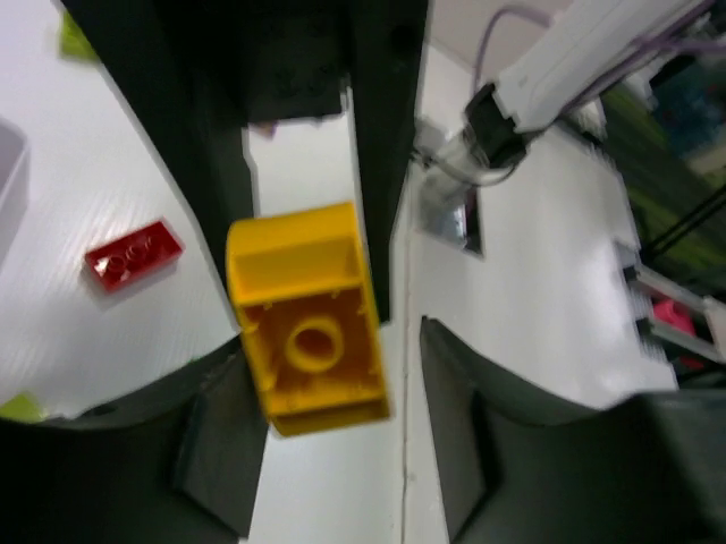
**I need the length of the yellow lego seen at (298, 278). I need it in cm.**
Probably 5.8 cm.

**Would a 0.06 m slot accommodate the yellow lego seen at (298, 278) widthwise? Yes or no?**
Yes.

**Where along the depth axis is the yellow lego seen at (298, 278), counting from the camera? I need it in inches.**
About 4.2 in.

